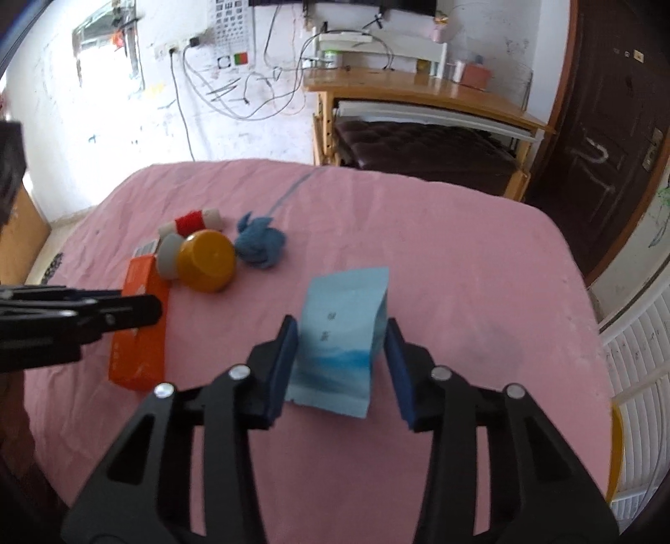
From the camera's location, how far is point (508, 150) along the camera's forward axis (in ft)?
3.649

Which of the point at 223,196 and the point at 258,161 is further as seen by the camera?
the point at 258,161

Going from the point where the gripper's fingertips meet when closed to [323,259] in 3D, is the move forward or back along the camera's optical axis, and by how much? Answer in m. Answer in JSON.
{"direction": "forward", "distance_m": 0.051}

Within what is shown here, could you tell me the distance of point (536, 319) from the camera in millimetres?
147

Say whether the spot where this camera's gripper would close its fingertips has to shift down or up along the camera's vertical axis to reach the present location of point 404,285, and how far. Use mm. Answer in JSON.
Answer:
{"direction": "up", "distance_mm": 22}

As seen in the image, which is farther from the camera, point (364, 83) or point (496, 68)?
point (496, 68)

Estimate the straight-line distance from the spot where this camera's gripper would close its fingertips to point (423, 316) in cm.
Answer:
5.6

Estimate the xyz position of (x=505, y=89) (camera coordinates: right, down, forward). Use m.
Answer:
(1.124, -1.183, 1.165)

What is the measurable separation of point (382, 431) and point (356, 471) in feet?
0.082

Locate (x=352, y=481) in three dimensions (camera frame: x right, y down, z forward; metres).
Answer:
(0.006, 0.102, 0.090)

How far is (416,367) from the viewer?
0.264ft

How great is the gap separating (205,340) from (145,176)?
27.0 cm

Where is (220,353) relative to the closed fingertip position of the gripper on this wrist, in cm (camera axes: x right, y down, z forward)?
(-7.0, 1.5, 0.2)

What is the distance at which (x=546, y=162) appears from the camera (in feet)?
4.132

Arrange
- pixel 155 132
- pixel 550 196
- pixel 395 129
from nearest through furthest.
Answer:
1. pixel 395 129
2. pixel 155 132
3. pixel 550 196

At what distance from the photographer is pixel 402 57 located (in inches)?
41.63

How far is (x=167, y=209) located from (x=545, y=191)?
2044 mm

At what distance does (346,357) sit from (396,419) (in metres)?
0.049

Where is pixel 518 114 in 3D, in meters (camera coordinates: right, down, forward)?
(0.831, -0.693, 0.828)

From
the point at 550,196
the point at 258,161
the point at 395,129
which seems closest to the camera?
the point at 258,161

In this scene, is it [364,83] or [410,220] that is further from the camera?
[364,83]

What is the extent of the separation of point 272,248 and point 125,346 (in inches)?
4.54

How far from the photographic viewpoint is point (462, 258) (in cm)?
18.4

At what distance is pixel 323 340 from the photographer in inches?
4.34

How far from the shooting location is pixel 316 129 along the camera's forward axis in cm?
108.8

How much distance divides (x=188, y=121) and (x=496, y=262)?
165.5cm

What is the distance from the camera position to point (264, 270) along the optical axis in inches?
6.78
